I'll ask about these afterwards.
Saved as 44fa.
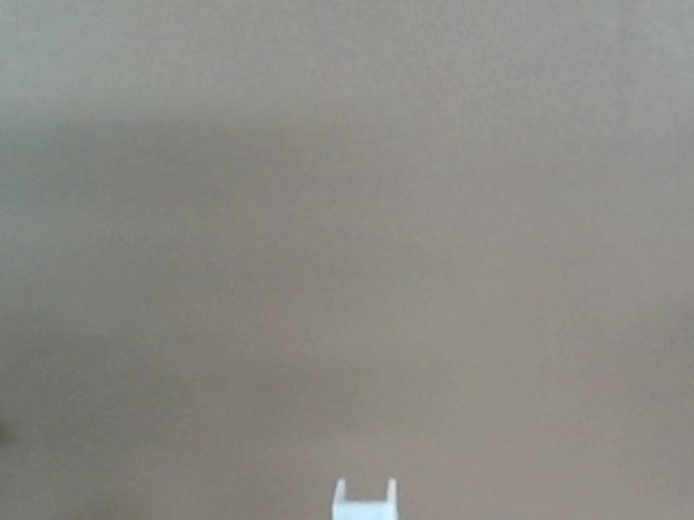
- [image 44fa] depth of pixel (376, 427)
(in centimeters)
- roughly 35.5 cm
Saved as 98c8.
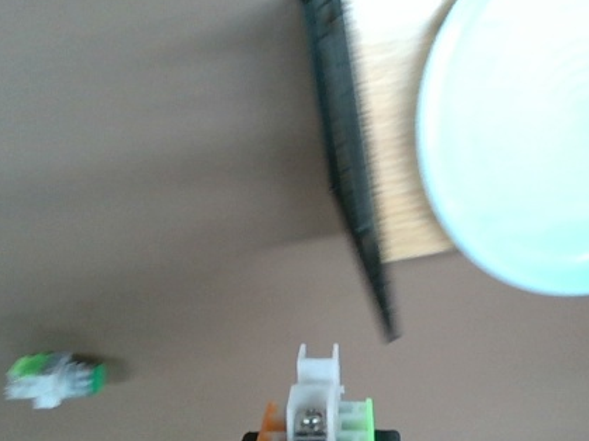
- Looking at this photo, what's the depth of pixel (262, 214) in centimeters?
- roughly 44.9 cm
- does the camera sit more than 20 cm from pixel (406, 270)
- yes
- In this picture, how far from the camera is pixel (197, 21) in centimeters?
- roughly 40.8 cm
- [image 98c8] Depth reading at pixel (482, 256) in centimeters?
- roughly 27.5 cm
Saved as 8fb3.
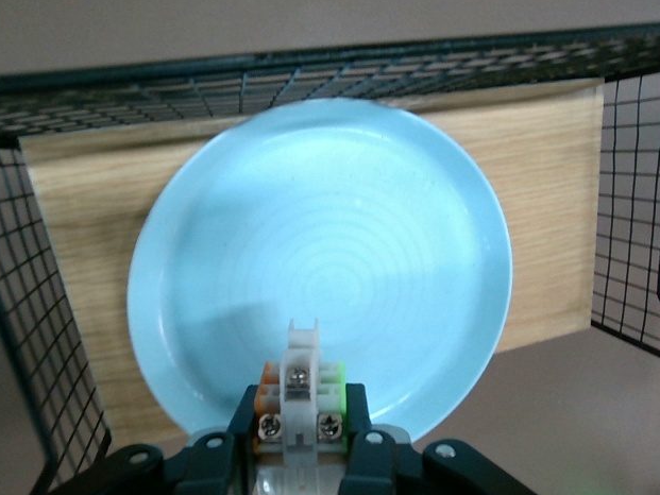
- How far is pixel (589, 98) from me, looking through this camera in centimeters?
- roughly 22.8 cm
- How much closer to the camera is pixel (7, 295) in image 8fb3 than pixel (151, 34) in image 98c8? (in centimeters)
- 17.0 cm
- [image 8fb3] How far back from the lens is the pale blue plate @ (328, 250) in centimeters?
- roughly 20.7 cm
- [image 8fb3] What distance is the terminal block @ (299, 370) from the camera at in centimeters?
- roughly 12.8 cm
